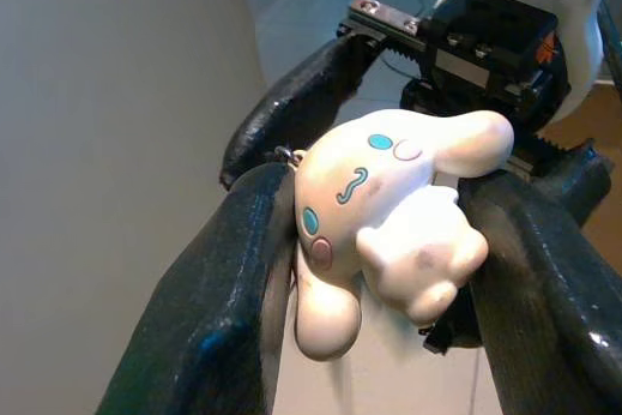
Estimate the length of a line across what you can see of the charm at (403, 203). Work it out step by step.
Physical size ≈ 3.6 cm
Endpoints: (403, 110), (403, 313)
Size in pixels = 313 - 110 = 203 px
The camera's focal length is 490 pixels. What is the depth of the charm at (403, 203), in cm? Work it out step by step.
Depth = focal length * physical size / size in pixels = 490 * 3.6 / 203 = 8.7 cm
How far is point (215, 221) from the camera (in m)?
0.077
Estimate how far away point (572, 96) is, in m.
0.163
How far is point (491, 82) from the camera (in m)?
0.146
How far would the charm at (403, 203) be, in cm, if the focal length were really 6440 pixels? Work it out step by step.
Depth = focal length * physical size / size in pixels = 6440 * 3.6 / 203 = 114.2 cm
